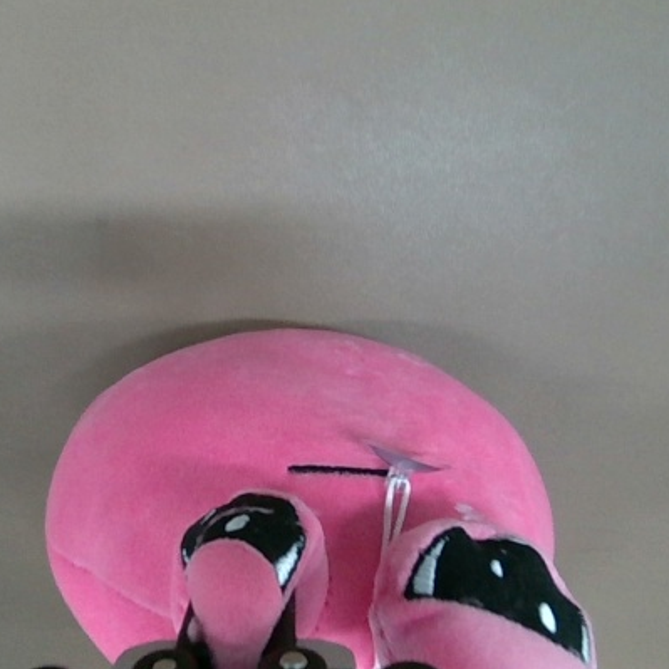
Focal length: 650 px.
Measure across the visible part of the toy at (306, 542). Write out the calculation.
Physical span ≈ 17.3 cm
Endpoints: (49, 548), (552, 538)
Span in pixels = sqrt((552 - 49)^2 + (548 - 538)^2) = 503 px
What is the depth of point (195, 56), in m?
0.267
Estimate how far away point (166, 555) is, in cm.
17.8
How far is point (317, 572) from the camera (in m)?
0.161
